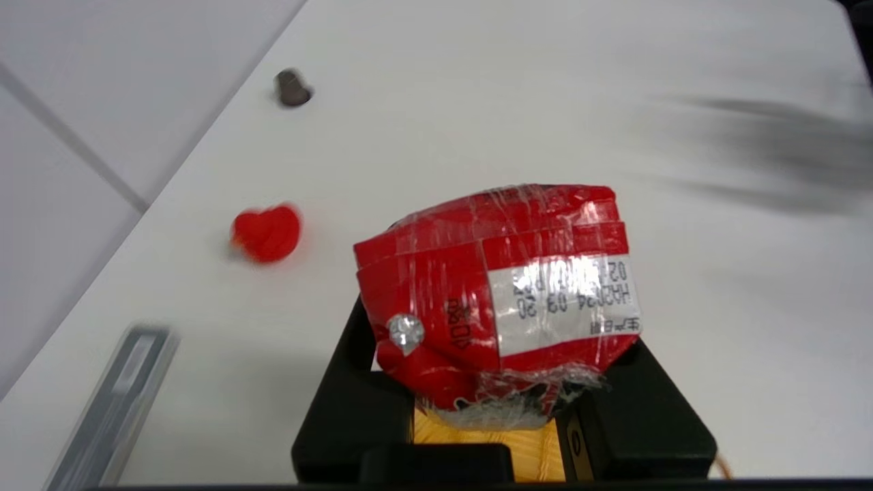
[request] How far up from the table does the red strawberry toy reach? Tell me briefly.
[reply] The red strawberry toy rises 3.6 cm from the table.
